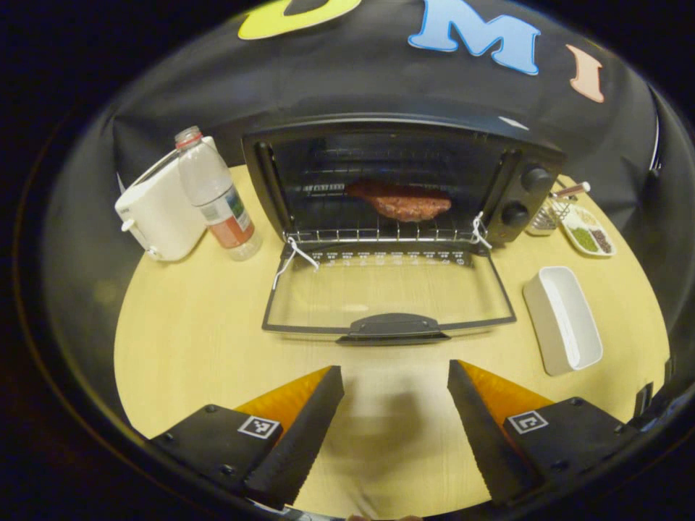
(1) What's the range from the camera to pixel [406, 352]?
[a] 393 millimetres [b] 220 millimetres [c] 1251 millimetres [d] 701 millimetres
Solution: b
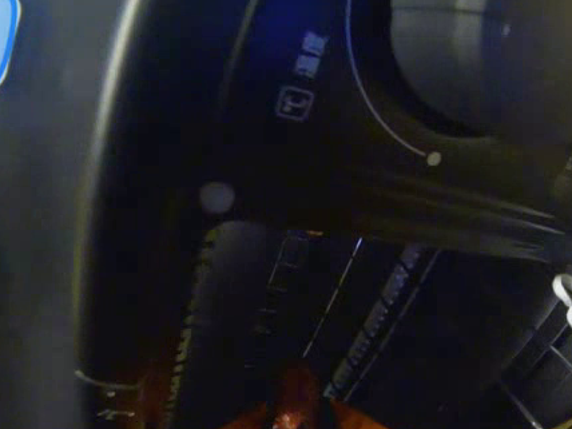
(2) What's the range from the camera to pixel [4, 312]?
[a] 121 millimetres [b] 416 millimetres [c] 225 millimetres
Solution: b
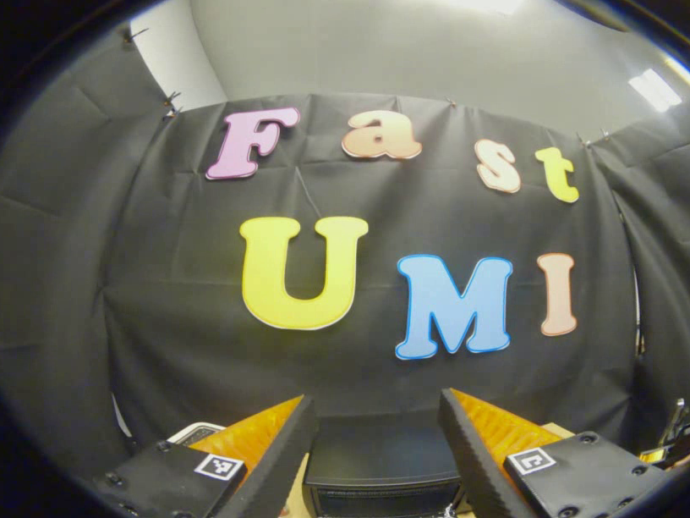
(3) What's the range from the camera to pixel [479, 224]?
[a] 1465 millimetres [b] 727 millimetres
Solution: b
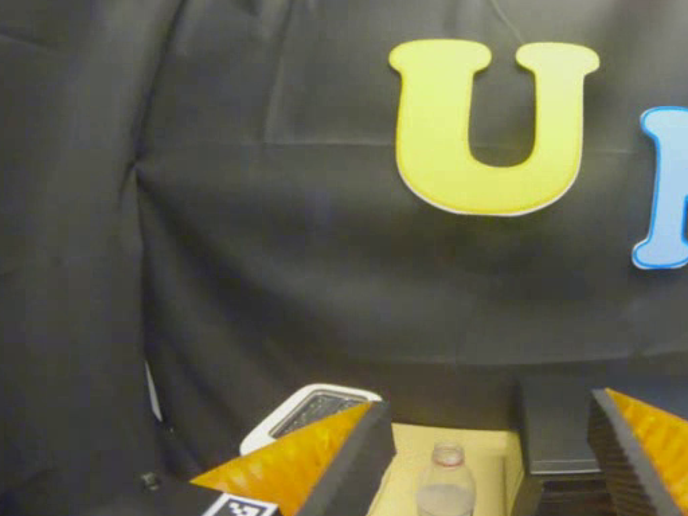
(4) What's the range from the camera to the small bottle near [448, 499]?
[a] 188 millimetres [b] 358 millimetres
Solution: b
